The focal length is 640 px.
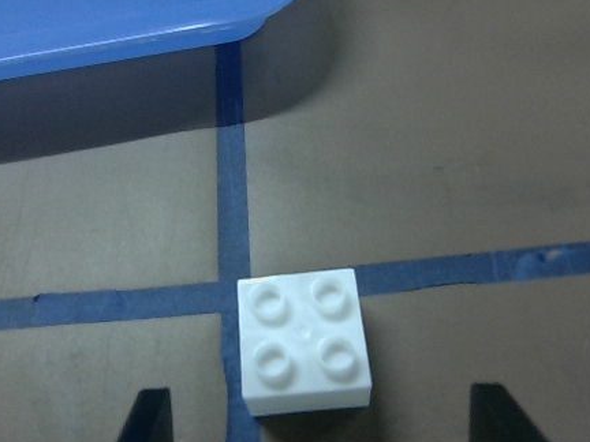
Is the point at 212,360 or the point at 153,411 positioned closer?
the point at 153,411

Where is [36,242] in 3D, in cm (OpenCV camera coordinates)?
(-8.5, 0.7, 20.7)

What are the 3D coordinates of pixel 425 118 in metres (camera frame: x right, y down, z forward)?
(0.045, -0.036, 0.220)

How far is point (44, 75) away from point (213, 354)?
0.134 meters

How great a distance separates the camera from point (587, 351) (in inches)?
6.97

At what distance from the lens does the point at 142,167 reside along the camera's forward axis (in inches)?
8.58

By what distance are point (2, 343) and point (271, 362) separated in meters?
0.087

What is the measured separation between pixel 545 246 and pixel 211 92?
0.126 meters

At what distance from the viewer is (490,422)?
0.139 m

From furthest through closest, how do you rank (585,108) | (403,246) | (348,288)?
1. (585,108)
2. (403,246)
3. (348,288)

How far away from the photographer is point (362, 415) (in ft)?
0.570

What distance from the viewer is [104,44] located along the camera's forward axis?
0.672 feet

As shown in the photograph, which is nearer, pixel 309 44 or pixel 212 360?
pixel 212 360

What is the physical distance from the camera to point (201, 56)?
24.1cm

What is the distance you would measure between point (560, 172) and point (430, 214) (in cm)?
4.4

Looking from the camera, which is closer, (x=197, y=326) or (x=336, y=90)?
(x=197, y=326)

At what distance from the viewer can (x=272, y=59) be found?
238mm

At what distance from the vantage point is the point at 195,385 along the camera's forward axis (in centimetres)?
18.1

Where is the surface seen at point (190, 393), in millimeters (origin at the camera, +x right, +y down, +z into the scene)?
(-29, 48, 179)

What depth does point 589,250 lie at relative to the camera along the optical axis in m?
0.191

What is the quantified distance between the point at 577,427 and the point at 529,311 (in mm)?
32

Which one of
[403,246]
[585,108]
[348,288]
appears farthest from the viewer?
[585,108]

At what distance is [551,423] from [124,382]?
11.5 centimetres
